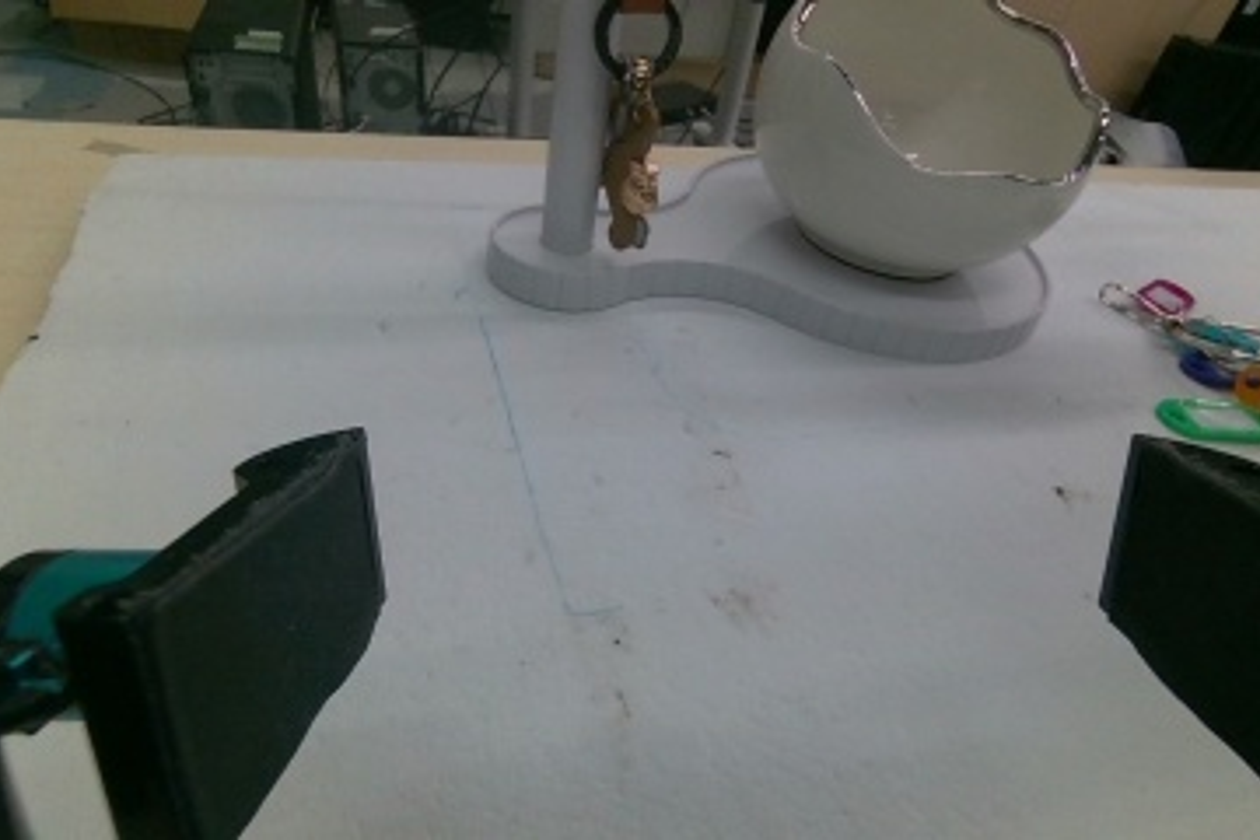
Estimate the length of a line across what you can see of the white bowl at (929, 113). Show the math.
Physical size ≈ 12.8 cm
Opposite edges: (757, 138), (1100, 138)
Size in pixels = 1100 - 757 = 343 px
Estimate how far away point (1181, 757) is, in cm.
18.0
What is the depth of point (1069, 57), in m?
0.311
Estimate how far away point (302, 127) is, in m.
1.343
